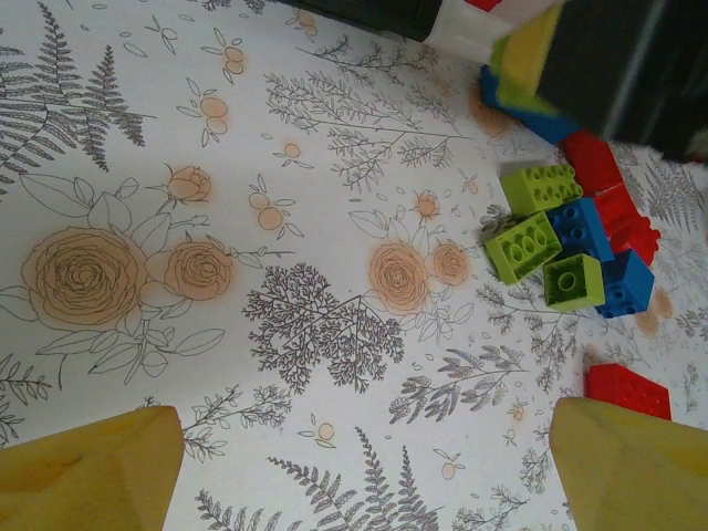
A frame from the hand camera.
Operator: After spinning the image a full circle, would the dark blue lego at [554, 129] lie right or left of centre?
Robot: right
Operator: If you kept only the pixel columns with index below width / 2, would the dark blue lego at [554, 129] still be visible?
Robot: no
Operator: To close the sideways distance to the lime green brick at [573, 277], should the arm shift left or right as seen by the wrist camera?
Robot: right
